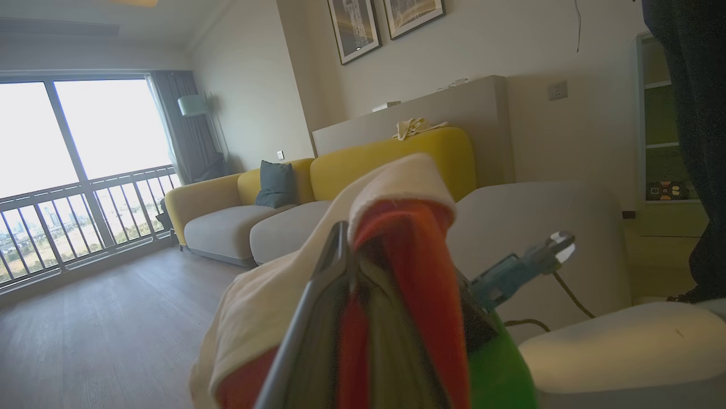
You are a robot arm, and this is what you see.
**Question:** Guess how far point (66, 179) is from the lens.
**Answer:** 2498 mm

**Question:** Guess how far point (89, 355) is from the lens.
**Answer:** 1210 mm

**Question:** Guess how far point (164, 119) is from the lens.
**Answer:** 2948 mm

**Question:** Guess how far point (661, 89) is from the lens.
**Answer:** 1085 mm

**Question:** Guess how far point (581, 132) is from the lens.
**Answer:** 1350 mm

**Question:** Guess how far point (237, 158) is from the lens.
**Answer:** 3012 mm

